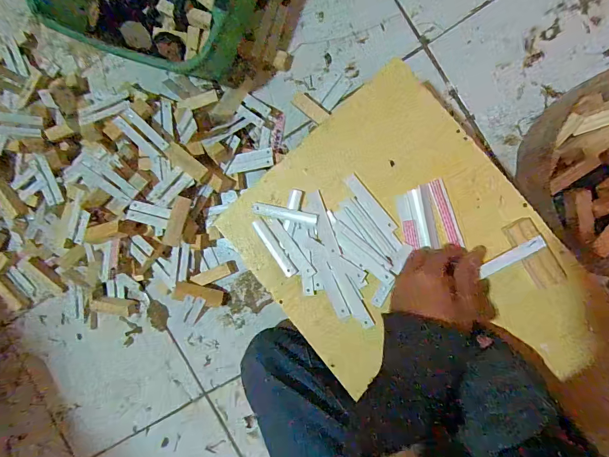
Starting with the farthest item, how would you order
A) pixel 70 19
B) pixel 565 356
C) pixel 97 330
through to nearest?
1. pixel 97 330
2. pixel 70 19
3. pixel 565 356

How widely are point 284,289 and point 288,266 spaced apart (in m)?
0.031

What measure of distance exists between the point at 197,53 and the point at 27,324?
57.4 centimetres

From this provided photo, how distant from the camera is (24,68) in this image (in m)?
0.612

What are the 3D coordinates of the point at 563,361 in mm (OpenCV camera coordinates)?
(286, 147, 376)

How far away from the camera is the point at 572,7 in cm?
47.5

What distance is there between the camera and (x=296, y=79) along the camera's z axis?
548 millimetres

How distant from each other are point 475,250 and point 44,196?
672 millimetres

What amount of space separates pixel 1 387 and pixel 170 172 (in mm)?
494

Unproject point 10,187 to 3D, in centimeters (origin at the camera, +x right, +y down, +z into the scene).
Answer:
(-50.4, -7.0, 58.6)

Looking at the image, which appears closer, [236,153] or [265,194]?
[265,194]

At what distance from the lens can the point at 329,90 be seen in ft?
1.781

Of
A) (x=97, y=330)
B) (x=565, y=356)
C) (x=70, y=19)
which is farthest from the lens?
(x=97, y=330)

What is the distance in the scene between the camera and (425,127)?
0.393 metres

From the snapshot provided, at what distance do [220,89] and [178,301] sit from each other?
1.175 ft

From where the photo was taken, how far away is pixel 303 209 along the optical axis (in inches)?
16.36

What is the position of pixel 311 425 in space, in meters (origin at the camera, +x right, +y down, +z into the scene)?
(0.008, 0.223, 0.387)

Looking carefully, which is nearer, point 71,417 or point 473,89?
point 473,89

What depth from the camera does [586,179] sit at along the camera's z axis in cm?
44.5

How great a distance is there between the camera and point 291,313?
42.8 centimetres

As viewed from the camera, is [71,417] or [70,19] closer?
[70,19]

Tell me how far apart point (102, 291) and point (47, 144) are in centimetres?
26.4

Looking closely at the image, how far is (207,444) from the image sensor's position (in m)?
0.599
